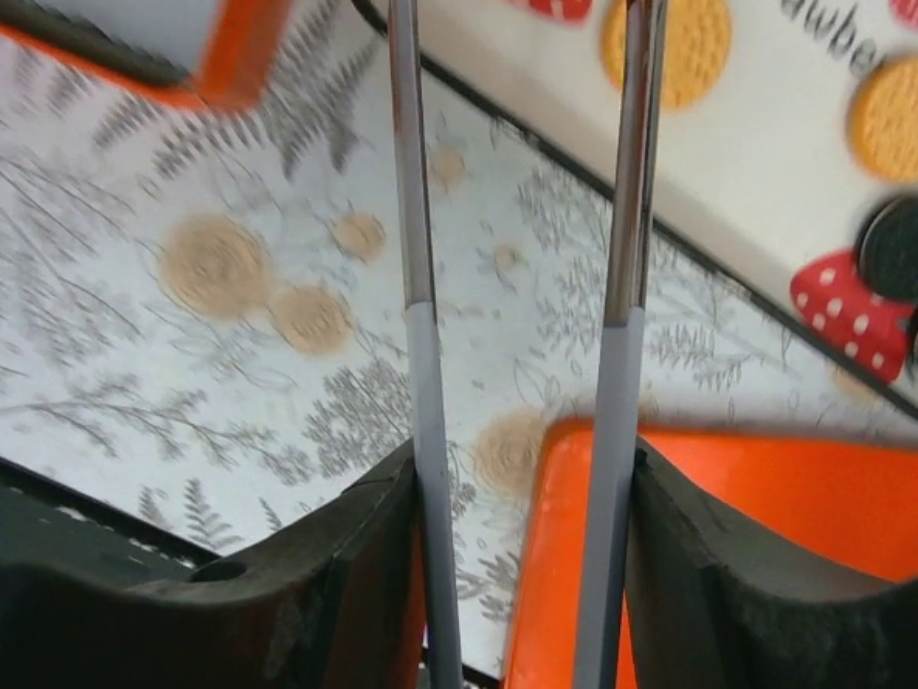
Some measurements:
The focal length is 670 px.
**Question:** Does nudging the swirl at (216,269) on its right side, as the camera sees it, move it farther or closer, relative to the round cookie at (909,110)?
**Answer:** Farther

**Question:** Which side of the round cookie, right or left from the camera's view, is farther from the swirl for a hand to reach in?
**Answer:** Right

